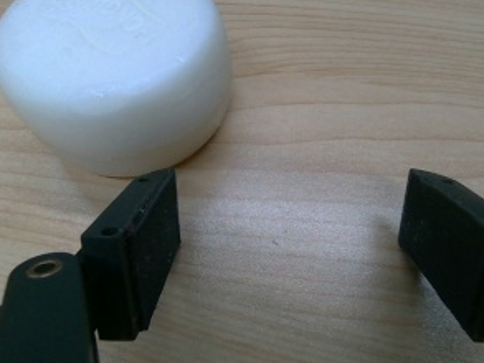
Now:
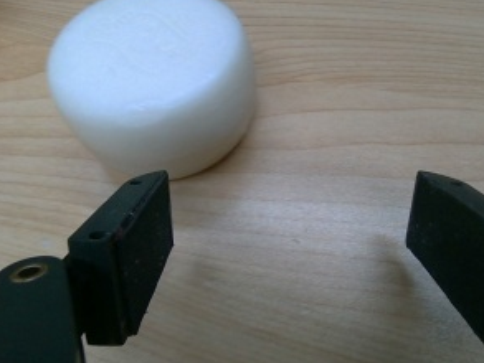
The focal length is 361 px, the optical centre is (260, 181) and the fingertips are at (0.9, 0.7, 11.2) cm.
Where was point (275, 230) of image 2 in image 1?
[252, 231]
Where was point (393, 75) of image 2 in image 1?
[376, 67]
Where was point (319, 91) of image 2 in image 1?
[299, 83]
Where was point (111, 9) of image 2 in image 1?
out of view
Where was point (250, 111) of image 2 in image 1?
[225, 102]
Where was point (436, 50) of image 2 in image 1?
[418, 43]
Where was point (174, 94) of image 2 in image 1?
[139, 79]
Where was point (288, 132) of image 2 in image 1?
[266, 126]
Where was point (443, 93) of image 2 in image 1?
[426, 87]
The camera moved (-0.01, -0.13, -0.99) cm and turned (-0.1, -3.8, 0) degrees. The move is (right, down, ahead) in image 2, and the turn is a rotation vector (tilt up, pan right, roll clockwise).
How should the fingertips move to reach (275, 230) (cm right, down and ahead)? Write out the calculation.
In image 1: (252, 231)
Lens distortion: small
Corrected for the turn = (252, 231) rotated by (0.1, 3.8, 0) degrees = (276, 230)
Shift in x = 276 - 275 = 1 px, too small to triangulate
Depth by eye ~ 11.8 cm
Right of the camera = (x - centre x) * depth / focal length = (275 - 260) * 11.8 / 361 = 0.5 cm
Down from the camera = (y - centre y) * depth / focal length = (230 - 181) * 11.8 / 361 = 1.6 cm
Offset = (right, down, depth) - fingertips = (0.5, 1.6, 11.8) - (0.9, 0.7, 11.2) = (-0.4, 0.9, 0.6) cm
Would closing now pinch that exact spot? maybe
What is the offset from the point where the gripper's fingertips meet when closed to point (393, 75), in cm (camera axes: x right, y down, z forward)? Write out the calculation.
In image 1: (376, 67)
Lens distortion: small
Corrected for the turn = (376, 67) rotated by (0.1, 3.8, 0) degrees = (403, 64)
Shift in y = 64 - 75 = -11 px
Pixels from centre = 64 - 181 = -117 px
Depth = (focal length * move down - pixels from centre * move ahead) / shift = (361 * (-0.13) - (-117) * (-0.99)) / (-11) = (-46.93 - 115.83) / (-11) = -162.76 / (-11) = 14.8 cm
Right of the camera = (x - centre x) * depth / focal length = (393 - 260) * 14.8 / 361 = 5.5 cm
Down from the camera = (y - centre y) * depth / focal length = (75 - 181) * 14.8 / 361 = -4.3 cm
Offset = (right, down, depth) - fingertips = (5.5, -4.3, 14.8) - (0.9, 0.7, 11.2) = (4.6, -5.0, 3.6) cm
Would closing now pinch that exact spot? no
